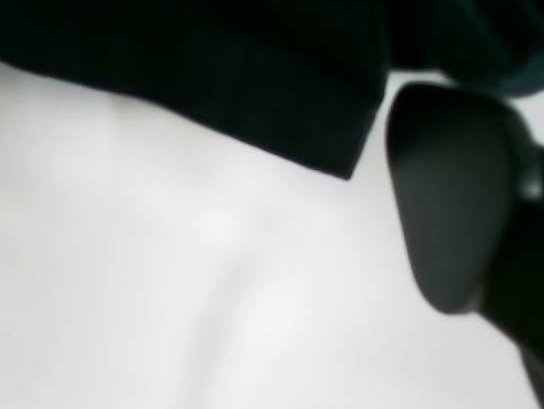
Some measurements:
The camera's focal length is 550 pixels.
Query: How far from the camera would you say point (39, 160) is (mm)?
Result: roughly 197 millimetres
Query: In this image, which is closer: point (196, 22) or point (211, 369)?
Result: point (196, 22)
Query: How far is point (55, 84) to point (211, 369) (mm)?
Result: roughly 118 millimetres
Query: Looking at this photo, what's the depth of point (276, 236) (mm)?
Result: roughly 186 millimetres
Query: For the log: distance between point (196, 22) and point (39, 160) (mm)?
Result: roughly 102 millimetres
